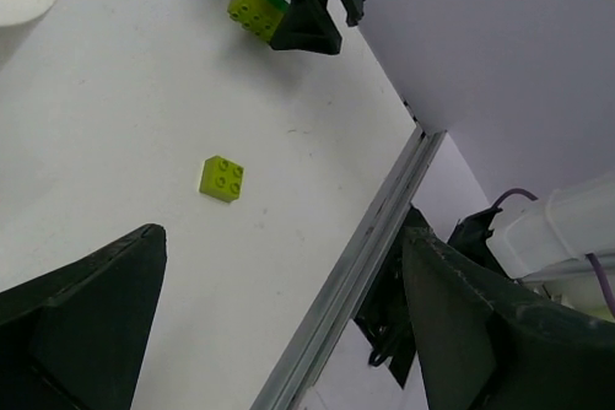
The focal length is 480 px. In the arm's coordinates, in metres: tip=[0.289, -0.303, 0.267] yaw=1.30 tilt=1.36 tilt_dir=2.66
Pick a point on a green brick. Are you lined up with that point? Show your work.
Green brick: pixel (222, 174)
Where the gripper would land, going straight down: (27, 310)
Gap right in the picture ≈ 0.129 m
Gap up in the picture ≈ 0.130 m
Picture right, in the arm's axes = (cos(yaw), sin(yaw)) = (cos(1.30), sin(1.30)) = (0.267, 0.964)
Picture up, in the arm's axes = (-sin(yaw), cos(yaw)) = (-0.964, 0.267)
Move = gap right × picture right + gap up × picture up = 0.129 × (0.267, 0.964) + 0.130 × (-0.964, 0.267) = (-0.091, 0.159) m
Target = tip + move = (0.289, -0.303) + (-0.091, 0.159) = (0.198, -0.144) m
Distance to move = √((-0.091)² + 0.159²) = 0.183 m
Lined up (within 0.02 m)? 0.183 ≥ 0.02, so no
